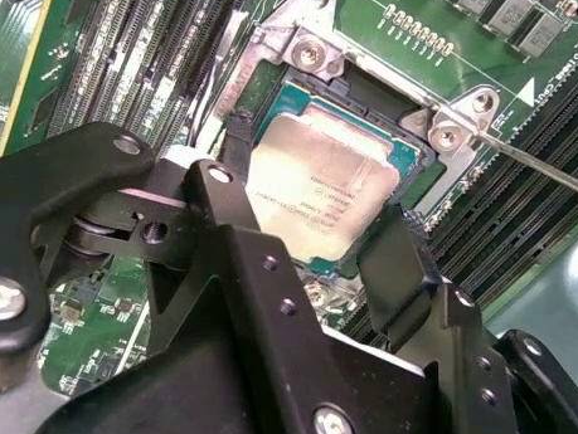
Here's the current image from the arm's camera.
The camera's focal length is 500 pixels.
Euclidean pixel (127, 72)–pixel (438, 420) (centimetres): 11
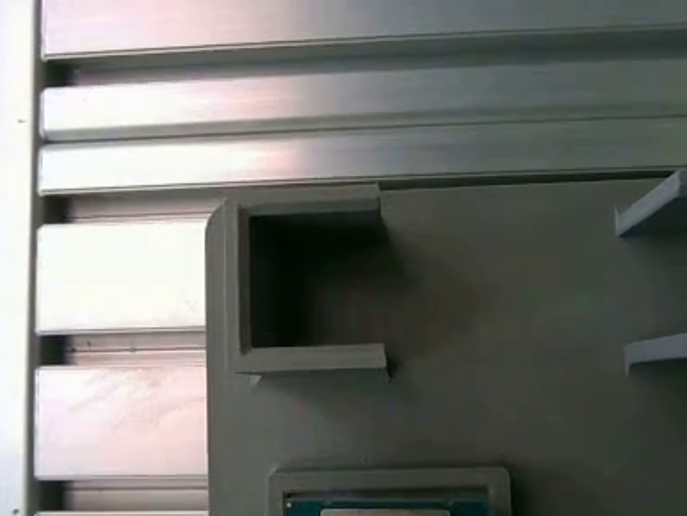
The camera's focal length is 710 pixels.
Euclidean pixel (428, 0)–pixel (241, 153) (centimetres): 7
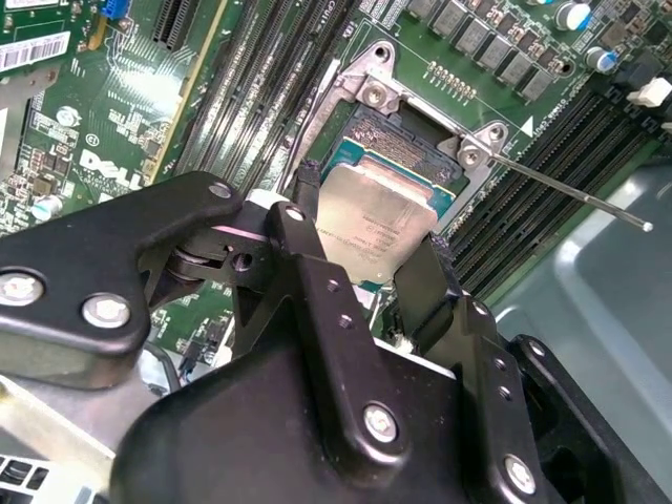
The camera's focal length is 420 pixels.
Euclidean pixel (609, 414)–pixel (520, 305) (centimetres): 7
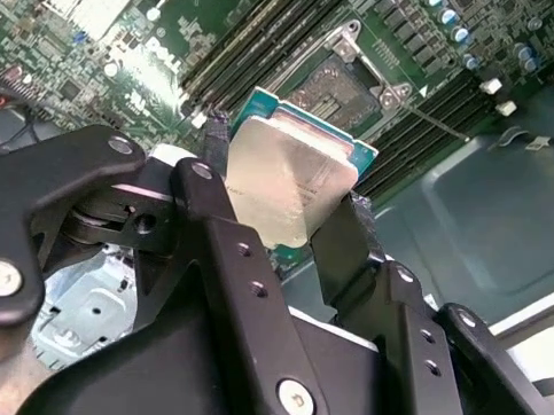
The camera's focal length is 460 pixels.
Euclidean pixel (138, 165)–pixel (422, 157) (centimetres): 27
